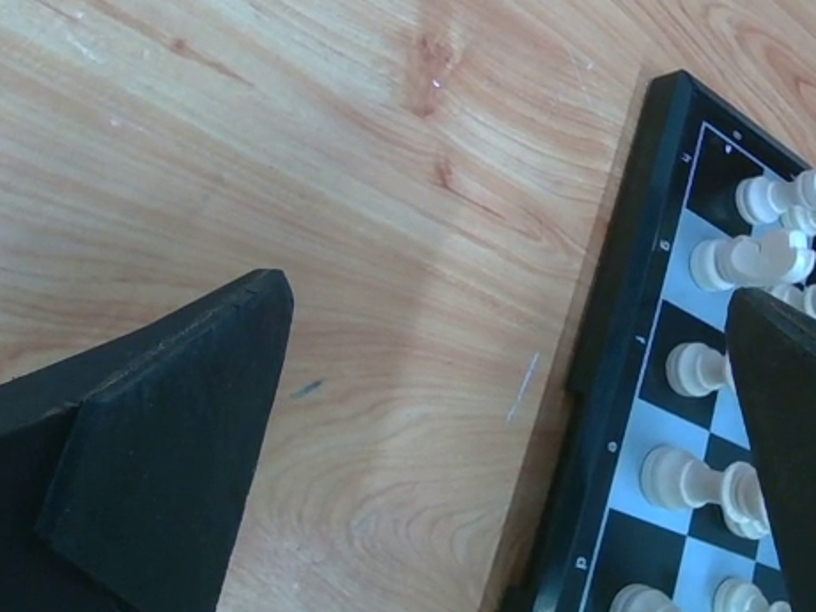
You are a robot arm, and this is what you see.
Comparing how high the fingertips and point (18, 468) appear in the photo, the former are higher.
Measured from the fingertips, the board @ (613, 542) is 10.1cm away.
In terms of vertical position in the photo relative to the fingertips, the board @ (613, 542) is further down.
